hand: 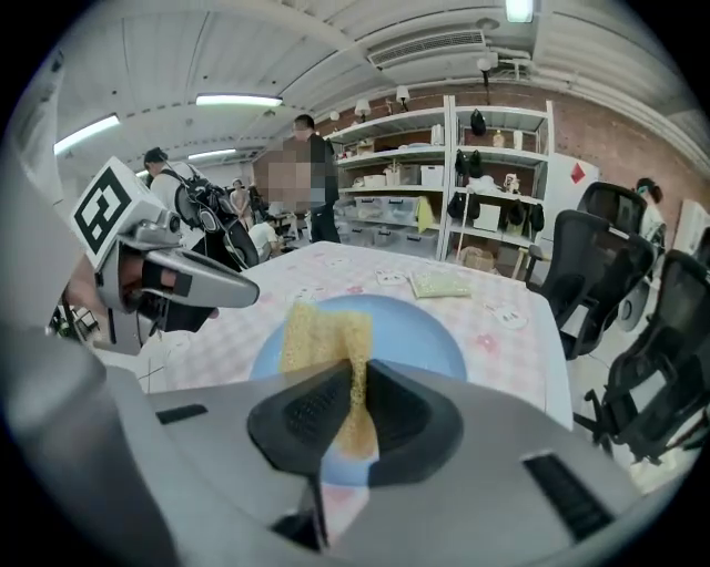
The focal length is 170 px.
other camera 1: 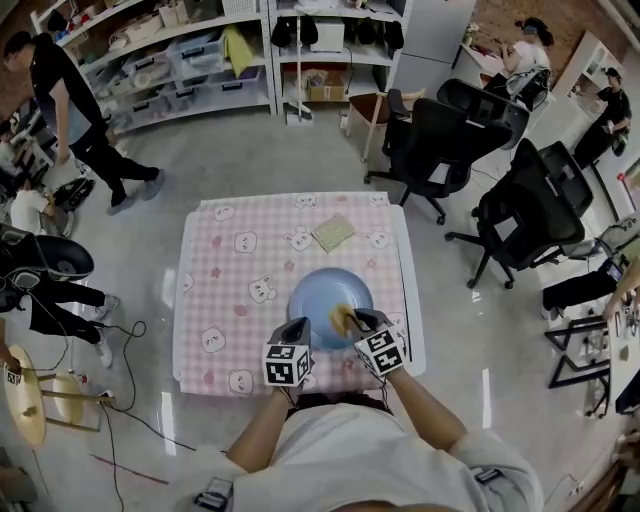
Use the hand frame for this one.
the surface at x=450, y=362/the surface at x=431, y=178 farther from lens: The surface at x=431, y=178
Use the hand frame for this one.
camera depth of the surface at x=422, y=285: 33.7 centimetres
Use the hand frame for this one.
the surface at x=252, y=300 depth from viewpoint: 14.2 centimetres
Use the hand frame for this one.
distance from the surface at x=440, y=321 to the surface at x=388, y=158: 241.3 centimetres
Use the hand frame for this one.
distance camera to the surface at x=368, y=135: 204.8 centimetres
